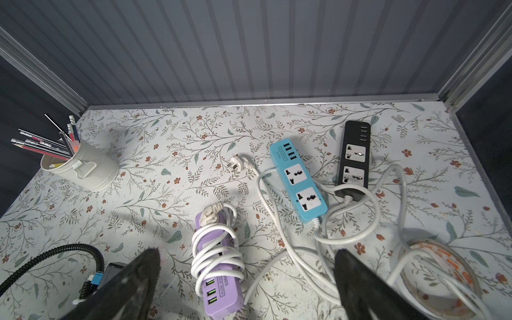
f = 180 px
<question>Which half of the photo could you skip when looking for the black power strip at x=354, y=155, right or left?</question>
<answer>left</answer>
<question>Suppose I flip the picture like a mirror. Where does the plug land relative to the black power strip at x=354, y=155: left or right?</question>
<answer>right</answer>
